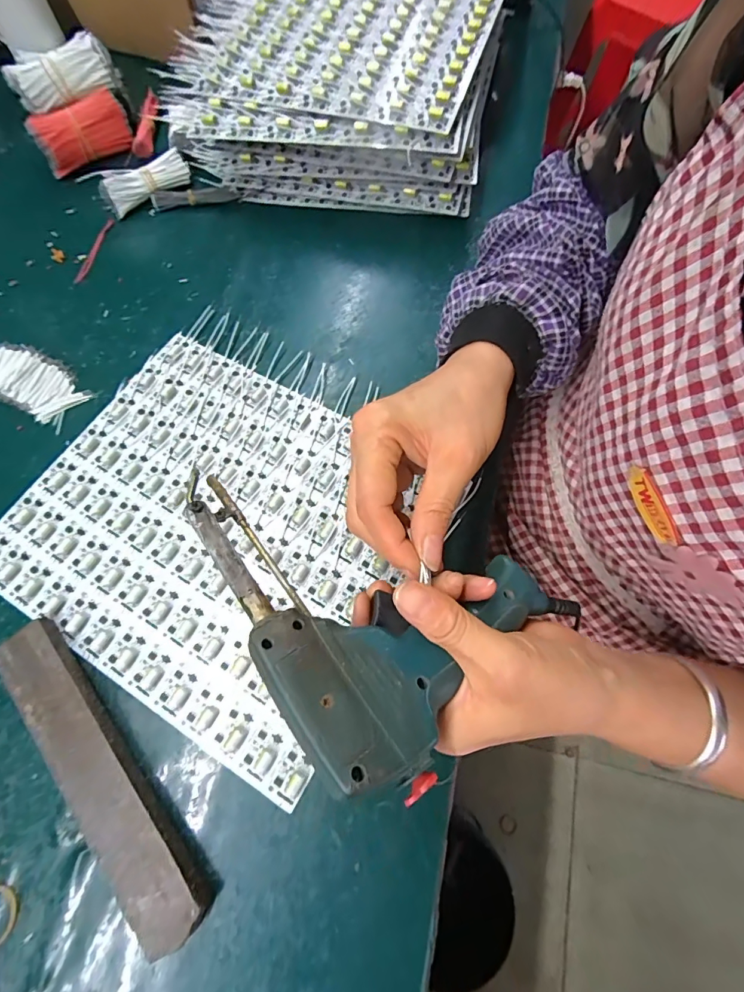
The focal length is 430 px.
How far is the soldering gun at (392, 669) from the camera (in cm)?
21.6
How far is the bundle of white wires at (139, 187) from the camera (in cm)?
44.5
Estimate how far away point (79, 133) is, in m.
0.45
